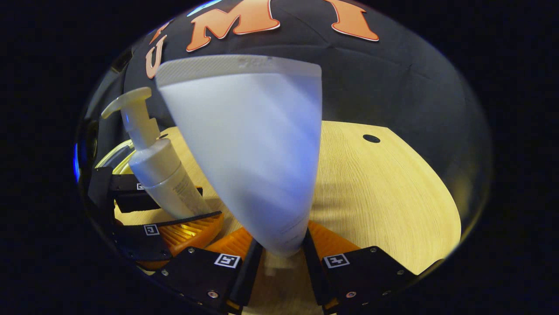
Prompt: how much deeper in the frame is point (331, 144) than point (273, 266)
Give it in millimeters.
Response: About 212 mm.

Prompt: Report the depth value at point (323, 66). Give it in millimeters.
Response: 309 mm or so.

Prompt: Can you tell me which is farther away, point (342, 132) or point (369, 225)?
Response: Point (342, 132) lies farther out.

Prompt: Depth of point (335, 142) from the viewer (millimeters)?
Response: That's 325 mm.

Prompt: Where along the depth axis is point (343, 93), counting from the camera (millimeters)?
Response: About 364 mm.

